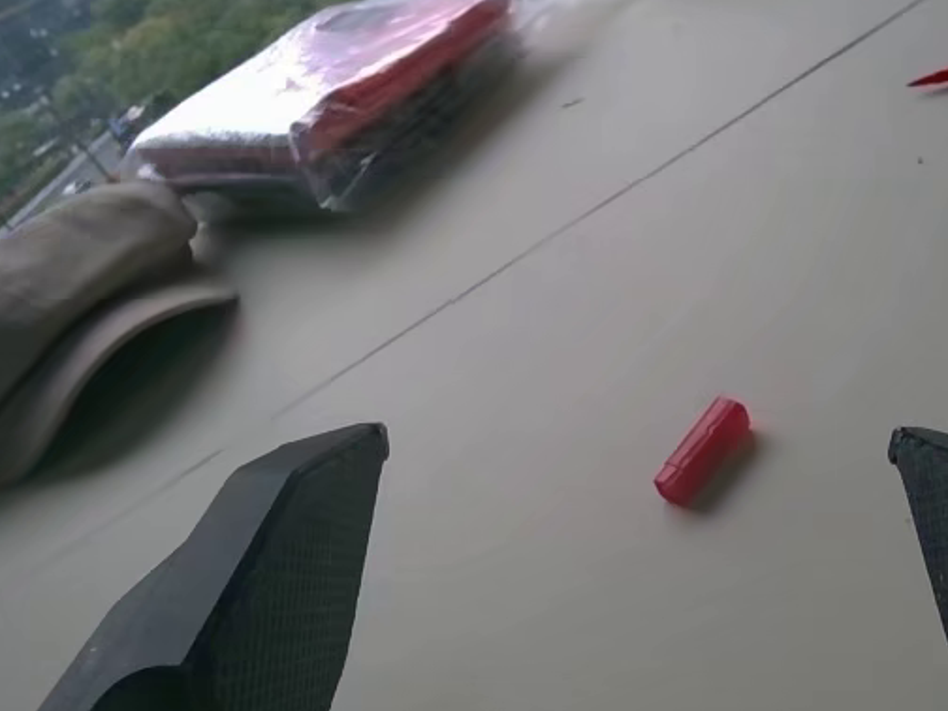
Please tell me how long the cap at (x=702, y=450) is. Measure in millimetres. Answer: about 31 millimetres
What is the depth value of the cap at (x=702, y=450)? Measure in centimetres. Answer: about 18.6 centimetres
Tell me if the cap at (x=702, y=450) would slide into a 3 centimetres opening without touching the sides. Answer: yep
